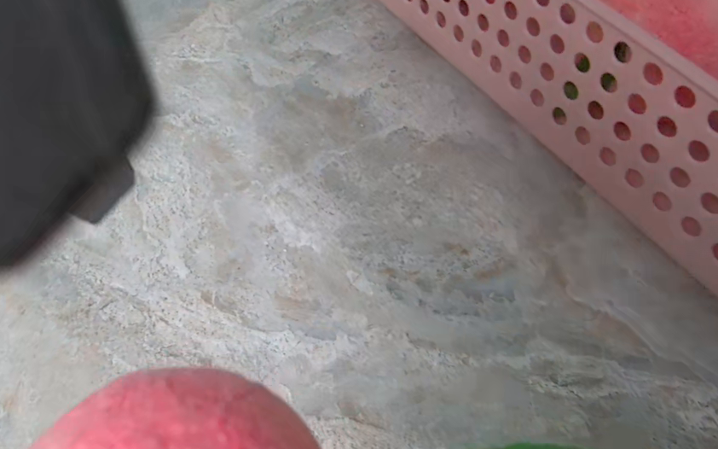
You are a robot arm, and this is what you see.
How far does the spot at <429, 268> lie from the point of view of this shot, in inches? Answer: 11.9
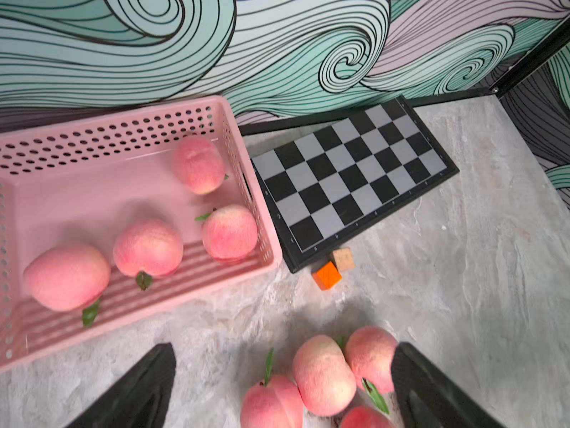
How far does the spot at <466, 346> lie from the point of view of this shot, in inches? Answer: 15.1
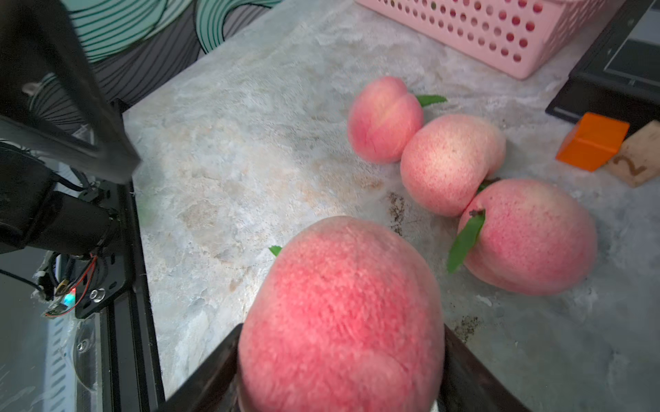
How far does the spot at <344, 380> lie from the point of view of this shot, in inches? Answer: 2.4
